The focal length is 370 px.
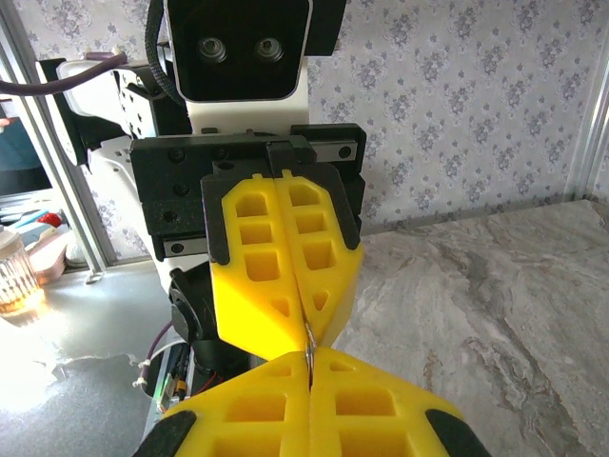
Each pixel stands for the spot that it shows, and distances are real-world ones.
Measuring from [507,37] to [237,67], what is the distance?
71.4 cm

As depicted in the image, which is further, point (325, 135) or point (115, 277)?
point (115, 277)

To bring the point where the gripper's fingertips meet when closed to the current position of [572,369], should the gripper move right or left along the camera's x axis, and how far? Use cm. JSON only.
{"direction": "right", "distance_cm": 30.4}

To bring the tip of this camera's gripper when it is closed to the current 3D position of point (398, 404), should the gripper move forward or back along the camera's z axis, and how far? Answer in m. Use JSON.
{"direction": "back", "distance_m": 0.027}

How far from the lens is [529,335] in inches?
18.54

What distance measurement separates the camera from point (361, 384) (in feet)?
0.24

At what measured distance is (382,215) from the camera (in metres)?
0.79

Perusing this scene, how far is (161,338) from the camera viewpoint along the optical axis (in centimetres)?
53.4

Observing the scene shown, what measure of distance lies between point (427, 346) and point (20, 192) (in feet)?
4.31

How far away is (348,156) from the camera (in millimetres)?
177

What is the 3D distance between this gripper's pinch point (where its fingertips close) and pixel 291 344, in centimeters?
1.3

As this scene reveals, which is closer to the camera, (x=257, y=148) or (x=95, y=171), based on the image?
(x=257, y=148)

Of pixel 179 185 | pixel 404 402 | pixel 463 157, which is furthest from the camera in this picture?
pixel 463 157

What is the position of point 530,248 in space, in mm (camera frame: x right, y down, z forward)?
(388, 35, 637)

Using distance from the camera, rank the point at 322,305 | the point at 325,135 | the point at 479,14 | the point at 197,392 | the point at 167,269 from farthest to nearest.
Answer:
the point at 479,14 → the point at 197,392 → the point at 167,269 → the point at 325,135 → the point at 322,305

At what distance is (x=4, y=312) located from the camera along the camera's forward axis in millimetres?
617

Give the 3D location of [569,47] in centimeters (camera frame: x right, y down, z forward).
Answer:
(48.8, -33.6, 68.1)

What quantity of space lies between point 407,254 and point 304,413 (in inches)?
24.54

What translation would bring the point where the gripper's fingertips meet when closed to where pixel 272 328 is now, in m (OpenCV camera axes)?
(-0.011, -0.007, 0.014)

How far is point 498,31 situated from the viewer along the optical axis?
650 millimetres

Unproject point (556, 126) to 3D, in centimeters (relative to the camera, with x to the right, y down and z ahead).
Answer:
(51.2, -21.0, 75.3)

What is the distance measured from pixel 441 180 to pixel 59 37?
715mm

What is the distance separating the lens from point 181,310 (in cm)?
39.4

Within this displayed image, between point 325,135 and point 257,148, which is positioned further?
point 325,135

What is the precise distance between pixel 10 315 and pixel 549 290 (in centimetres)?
85.6

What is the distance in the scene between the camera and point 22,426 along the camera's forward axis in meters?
0.43

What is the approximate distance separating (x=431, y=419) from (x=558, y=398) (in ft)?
1.44
